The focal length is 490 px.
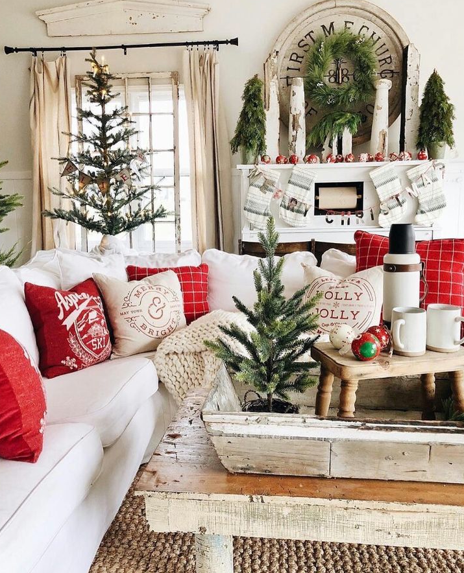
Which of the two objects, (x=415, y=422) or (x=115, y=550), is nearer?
(x=415, y=422)

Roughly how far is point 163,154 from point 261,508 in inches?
167

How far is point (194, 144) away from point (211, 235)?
85cm

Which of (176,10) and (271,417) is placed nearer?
(271,417)

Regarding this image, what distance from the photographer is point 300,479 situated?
3.08 feet

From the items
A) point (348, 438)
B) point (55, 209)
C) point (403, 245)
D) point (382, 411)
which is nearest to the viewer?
point (348, 438)

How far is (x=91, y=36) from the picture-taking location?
4.54 m

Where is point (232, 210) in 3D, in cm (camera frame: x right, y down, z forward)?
(1, -71, 460)

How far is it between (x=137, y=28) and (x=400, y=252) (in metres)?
4.19

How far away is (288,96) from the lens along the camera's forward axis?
434 cm

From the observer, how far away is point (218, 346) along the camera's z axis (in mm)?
1088

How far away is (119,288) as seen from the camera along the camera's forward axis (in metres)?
2.18

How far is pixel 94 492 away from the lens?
135cm

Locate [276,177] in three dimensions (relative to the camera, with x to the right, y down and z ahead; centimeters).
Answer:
(36, -90, 402)

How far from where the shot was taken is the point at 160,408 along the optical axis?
78.7 inches

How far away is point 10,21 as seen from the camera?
456cm

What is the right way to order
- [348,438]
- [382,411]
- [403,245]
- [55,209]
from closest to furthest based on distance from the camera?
[348,438], [403,245], [382,411], [55,209]

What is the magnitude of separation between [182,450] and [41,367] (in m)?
1.01

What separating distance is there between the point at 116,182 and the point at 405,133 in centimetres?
242

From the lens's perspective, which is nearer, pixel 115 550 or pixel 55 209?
pixel 115 550

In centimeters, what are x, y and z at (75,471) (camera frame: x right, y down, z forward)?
(-38, 45, 119)

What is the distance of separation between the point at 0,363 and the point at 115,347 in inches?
39.7

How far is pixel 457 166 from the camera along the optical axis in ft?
14.3
